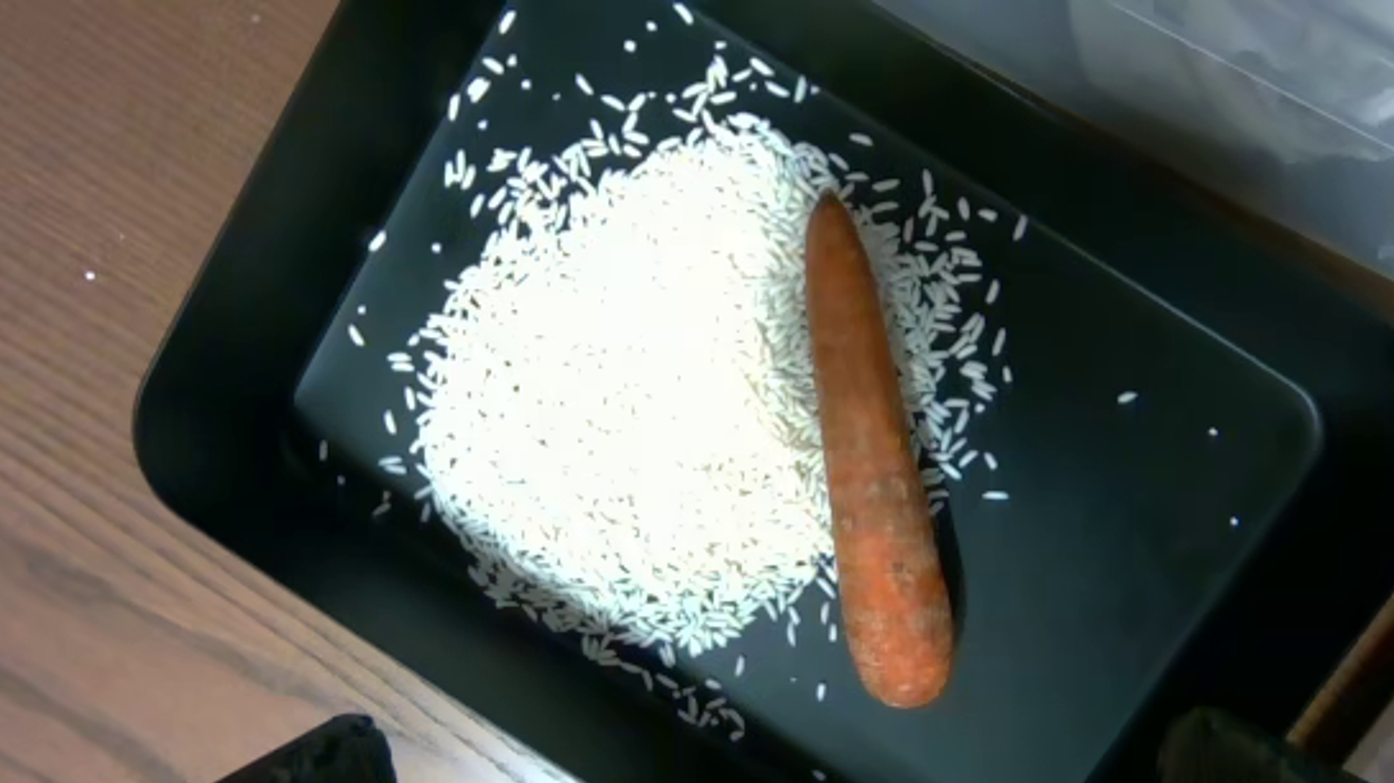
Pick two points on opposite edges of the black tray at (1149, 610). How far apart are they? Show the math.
Physical span ≈ 26.8 cm
Edge pixels: (287, 113), (1239, 713)
Span in pixels = √((1239 − 287)² + (713 − 113)²) = 1125 px
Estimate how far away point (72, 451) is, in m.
0.249
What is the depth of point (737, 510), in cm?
22.8
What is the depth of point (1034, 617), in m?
0.225
